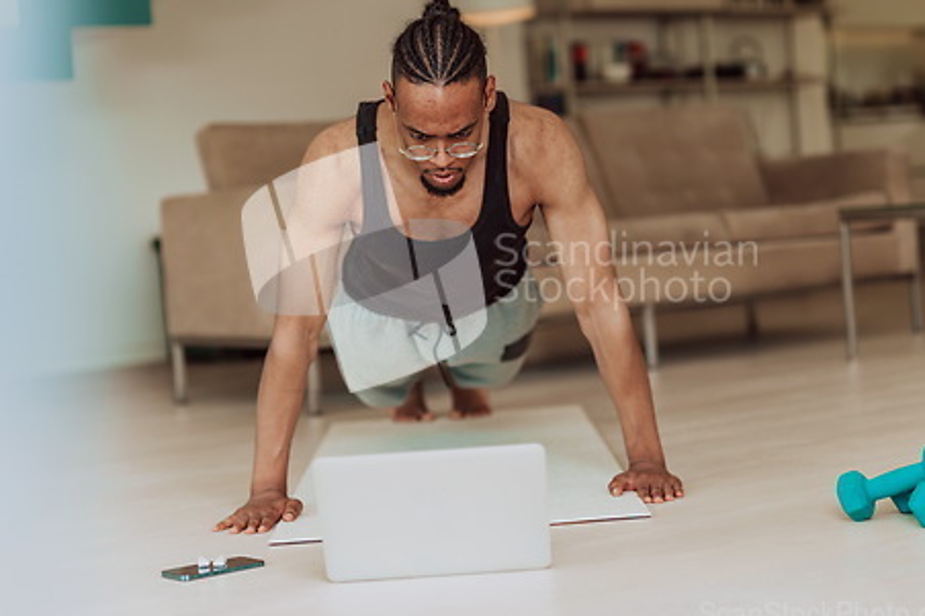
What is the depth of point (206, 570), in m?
2.098
